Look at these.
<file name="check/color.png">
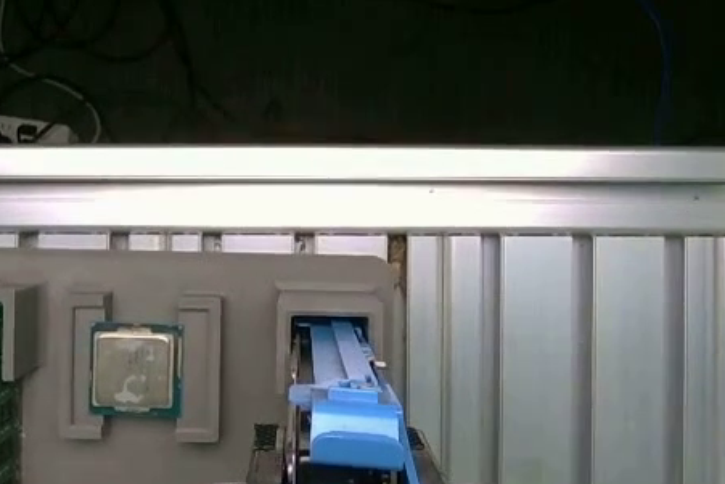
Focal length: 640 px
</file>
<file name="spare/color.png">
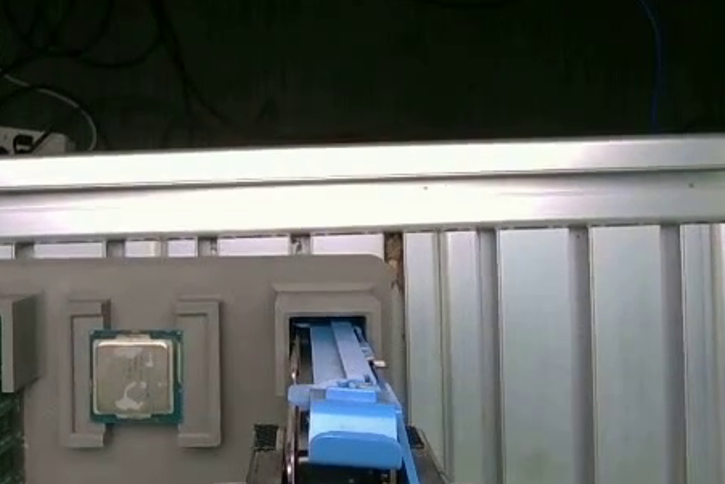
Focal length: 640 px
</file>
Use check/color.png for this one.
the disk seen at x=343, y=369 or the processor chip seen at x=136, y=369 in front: The disk
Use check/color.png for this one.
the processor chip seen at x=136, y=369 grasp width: 3.7 cm
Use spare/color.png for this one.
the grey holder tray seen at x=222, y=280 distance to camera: 27.0 cm
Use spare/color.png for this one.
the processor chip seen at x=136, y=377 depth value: 25.8 cm
